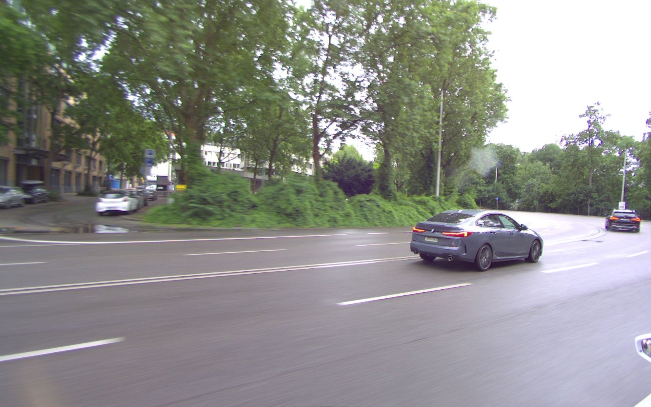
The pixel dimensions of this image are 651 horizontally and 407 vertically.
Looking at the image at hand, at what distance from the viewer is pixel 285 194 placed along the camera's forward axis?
66.9ft

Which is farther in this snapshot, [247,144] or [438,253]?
[247,144]

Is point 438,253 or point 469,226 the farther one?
point 469,226

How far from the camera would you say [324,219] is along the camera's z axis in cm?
2149

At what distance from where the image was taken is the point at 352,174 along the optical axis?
4638 centimetres

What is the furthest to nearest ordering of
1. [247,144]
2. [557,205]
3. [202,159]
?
1. [557,205]
2. [247,144]
3. [202,159]

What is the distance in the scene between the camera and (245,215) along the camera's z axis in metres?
19.4

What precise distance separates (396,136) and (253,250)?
20850 millimetres

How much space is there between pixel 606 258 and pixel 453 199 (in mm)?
33617

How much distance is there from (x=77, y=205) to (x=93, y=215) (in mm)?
9101

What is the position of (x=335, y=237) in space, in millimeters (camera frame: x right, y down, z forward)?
(302, 1258, 13901)

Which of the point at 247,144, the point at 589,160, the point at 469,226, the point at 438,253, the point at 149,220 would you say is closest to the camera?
the point at 438,253

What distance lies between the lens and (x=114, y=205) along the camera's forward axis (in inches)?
810

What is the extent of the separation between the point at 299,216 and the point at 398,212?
9084 millimetres

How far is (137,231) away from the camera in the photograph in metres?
13.7

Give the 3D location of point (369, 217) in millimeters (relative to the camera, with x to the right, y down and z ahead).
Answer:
(2961, 764, 23669)

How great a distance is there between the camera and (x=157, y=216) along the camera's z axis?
60.2 feet

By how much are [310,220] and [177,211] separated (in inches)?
302

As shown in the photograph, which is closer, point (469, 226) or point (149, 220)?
point (469, 226)

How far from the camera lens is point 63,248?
9.21 m

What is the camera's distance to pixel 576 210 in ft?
231

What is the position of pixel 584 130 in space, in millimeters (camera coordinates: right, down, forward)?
(54207, -15367, 70574)

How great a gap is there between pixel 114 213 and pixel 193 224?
276 inches
